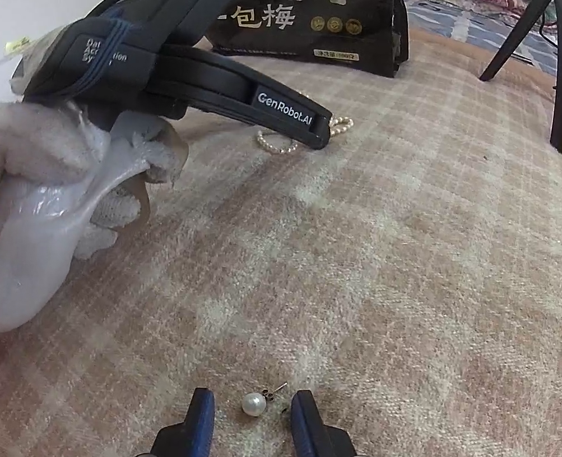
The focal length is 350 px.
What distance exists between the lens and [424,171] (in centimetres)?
19.6

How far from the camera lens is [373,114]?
0.247m

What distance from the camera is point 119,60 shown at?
9.6 cm

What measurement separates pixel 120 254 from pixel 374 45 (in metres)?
0.286

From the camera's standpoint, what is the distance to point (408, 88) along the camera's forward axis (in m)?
0.283

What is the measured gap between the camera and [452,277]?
0.143 meters

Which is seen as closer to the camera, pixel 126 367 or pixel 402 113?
pixel 126 367

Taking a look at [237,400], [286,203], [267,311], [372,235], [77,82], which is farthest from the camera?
[286,203]

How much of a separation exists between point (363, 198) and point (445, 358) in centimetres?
9.3

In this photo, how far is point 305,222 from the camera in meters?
0.173

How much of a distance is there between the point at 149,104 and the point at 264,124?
0.046m

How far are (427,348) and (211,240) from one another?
11.2 centimetres

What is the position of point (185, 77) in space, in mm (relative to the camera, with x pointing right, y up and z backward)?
(-32, 57, -114)

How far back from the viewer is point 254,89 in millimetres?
127

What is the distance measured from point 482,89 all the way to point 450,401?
1.042ft

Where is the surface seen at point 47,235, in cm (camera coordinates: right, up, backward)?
(-9.2, 0.2, -11.6)

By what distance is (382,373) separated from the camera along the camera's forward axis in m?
0.117

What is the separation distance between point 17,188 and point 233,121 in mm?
174

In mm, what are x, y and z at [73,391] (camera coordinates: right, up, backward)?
(-93, -69, -121)

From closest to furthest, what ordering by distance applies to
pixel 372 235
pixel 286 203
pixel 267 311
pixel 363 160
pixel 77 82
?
1. pixel 77 82
2. pixel 267 311
3. pixel 372 235
4. pixel 286 203
5. pixel 363 160

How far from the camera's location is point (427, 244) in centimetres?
15.7

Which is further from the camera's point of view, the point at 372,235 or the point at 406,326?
the point at 372,235

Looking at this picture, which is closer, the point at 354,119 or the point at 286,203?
the point at 286,203
